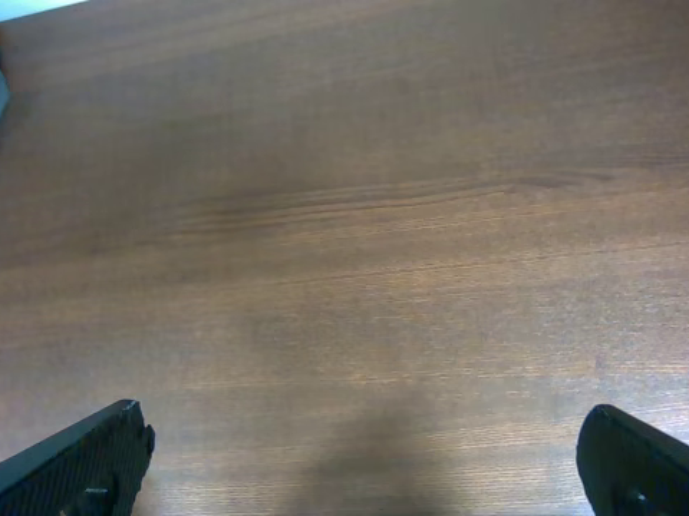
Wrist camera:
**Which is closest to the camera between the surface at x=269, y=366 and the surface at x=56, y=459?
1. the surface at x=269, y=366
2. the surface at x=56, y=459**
2

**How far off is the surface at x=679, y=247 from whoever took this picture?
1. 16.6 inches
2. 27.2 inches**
1

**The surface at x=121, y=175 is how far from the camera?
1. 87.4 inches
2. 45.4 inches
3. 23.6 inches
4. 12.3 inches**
3

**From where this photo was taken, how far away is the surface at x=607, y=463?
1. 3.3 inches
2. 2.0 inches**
1

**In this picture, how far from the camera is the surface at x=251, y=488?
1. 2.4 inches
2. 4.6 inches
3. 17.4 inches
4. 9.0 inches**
3

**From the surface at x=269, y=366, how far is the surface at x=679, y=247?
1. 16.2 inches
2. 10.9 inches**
1

